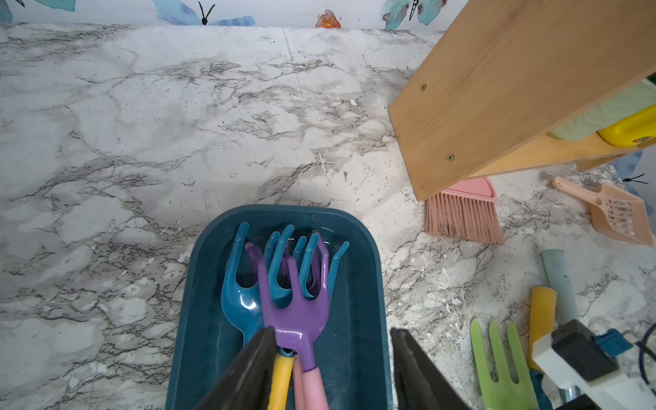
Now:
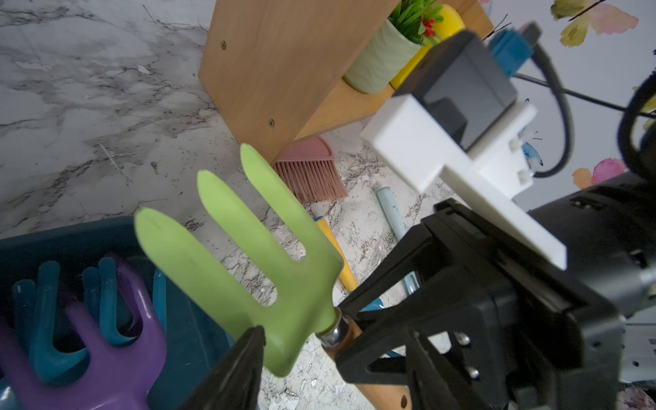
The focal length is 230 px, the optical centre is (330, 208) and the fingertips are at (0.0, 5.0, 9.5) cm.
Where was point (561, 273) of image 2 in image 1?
out of view
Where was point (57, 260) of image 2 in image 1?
[294, 226]
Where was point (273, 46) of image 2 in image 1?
[478, 92]
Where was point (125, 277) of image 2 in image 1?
[319, 251]
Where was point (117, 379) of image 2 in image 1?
[302, 320]
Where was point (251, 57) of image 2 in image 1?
[449, 99]
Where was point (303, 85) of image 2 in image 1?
[503, 128]
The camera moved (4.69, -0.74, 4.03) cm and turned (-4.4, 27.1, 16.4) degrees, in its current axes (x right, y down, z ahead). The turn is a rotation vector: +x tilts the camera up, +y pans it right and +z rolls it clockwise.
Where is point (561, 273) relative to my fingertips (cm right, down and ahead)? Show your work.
Match in image 1: out of view, so can't triangulate
Depth ≈ 8.0 cm
Right of the camera ≈ 8.0 cm
Down from the camera ≈ 2.1 cm
Offset = (right, down, depth) - fingertips = (8.0, 2.1, 8.0) - (0.0, 5.0, 9.5) = (8.0, -2.9, -1.5) cm
Between the fingers? no
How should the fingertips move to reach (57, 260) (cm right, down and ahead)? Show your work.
Match in image 1: (294, 226)
Lens distortion: small
Without the rotation = (294, 226) rotated by (4.4, -27.1, -16.4) degrees = (171, 239)
Parallax in x = 171 - 57 = 114 px
Pixels from centre = 171 - 330 = -159 px
Depth = (focal length · move right - pixels from centre · move ahead) / parallax = (230 · 4.69 - (-159) · 4.03) / 114 = (1078.7 - (-640.77)) / 114 = 1719.47 / 114 = 15.1 cm
Right of the camera ≈ -18.0 cm
Down from the camera ≈ 3.2 cm
Offset = (right, down, depth) - fingertips = (-18.0, 3.2, 15.1) - (0.0, 5.0, 9.5) = (-18.0, -1.8, 5.6) cm
Between the fingers? no
